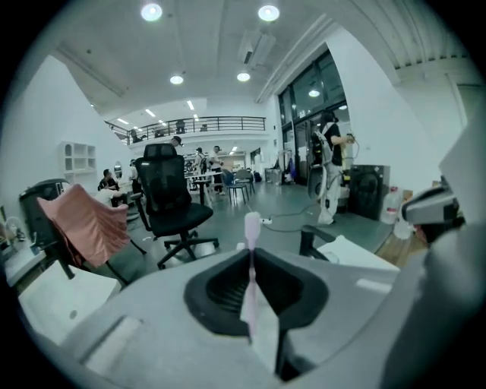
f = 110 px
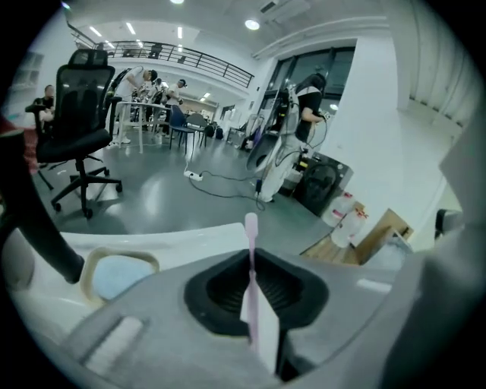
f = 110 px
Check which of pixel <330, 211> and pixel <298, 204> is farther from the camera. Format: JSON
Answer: {"estimate": "pixel <298, 204>"}
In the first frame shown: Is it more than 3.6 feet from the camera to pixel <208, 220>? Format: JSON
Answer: {"estimate": true}
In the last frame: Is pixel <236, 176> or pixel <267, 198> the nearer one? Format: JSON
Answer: {"estimate": "pixel <267, 198>"}
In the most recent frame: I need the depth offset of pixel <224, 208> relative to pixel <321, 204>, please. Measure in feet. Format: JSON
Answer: {"estimate_ft": -1.6}
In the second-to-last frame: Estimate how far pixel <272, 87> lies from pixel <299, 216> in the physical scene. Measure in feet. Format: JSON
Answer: {"estimate_ft": 19.0}
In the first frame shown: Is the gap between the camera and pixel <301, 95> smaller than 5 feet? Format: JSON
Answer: {"estimate": false}
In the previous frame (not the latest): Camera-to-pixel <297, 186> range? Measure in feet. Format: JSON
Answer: {"estimate_ft": 13.3}
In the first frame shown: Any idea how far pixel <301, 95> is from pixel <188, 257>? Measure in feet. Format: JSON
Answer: {"estimate_ft": 18.7}
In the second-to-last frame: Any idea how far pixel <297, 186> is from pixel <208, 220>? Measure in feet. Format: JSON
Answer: {"estimate_ft": 11.1}
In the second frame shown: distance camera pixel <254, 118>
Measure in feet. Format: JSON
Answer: {"estimate_ft": 13.2}
